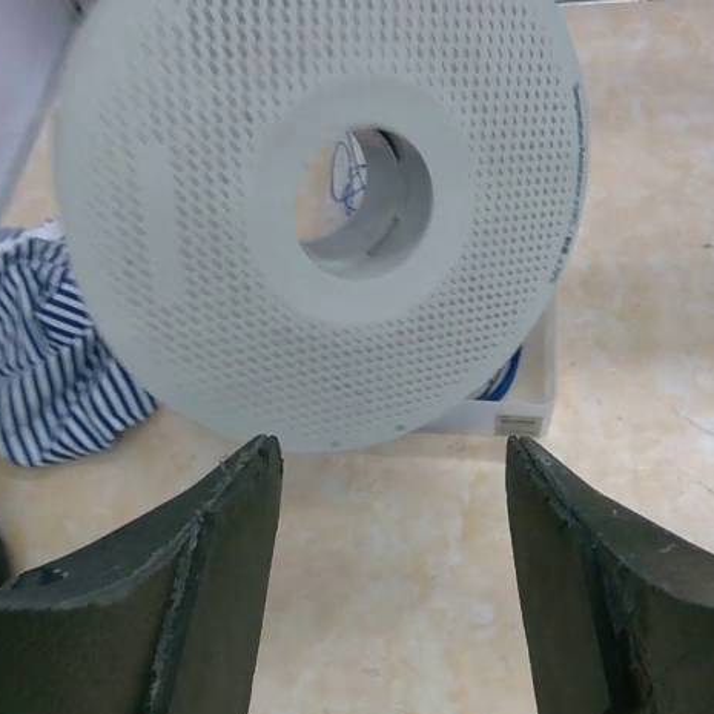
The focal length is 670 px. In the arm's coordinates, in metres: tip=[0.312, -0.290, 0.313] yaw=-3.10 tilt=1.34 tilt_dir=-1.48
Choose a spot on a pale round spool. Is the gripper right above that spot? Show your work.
Pale round spool: at (317, 341)
Where the gripper would land: (493, 613)
Offset right in the picture ≈ -0.042 m
Offset up in the picture ≈ 0.070 m
Picture right, in the arm's axes = (cos(yaw), sin(yaw)) = (cos(-3.10), sin(-3.10)) = (-0.999, -0.042)
Picture up, in the arm's axes = (-sin(yaw), cos(yaw)) = (0.042, -0.999)
Move = offset right * picture right + offset up * picture up = -0.042 * (-0.999, -0.042) + 0.070 * (0.042, -0.999) = (0.045, -0.068) m
New position = tip + move = (0.312, -0.290) + (0.045, -0.068) = (0.357, -0.358) m
Distance to move = sqrt(0.045^2 + (-0.068)^2) = 0.082 m
Lined up (within 0.02 m)? 0.082 >= 0.02, so no
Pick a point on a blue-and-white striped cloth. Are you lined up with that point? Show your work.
Blue-and-white striped cloth: at (40, 376)
Where the gripper would land: (493, 613)
Offset right in the picture ≈ -0.309 m
Offset up in the picture ≈ 0.160 m
Picture right, in the arm's axes = (cos(yaw), sin(yaw)) = (cos(-3.10), sin(-3.10)) = (-0.999, -0.042)
Picture up, in the arm's axes = (-sin(yaw), cos(yaw)) = (0.042, -0.999)
Move = offset right * picture right + offset up * picture up = -0.309 * (-0.999, -0.042) + 0.160 * (0.042, -0.999) = (0.315, -0.147) m
New position = tip + move = (0.312, -0.290) + (0.315, -0.147) = (0.627, -0.437) m
Distance to move = sqrt(0.315^2 + (-0.147)^2) = 0.348 m
Lined up (within 0.02 m)? 0.348 >= 0.02, so no
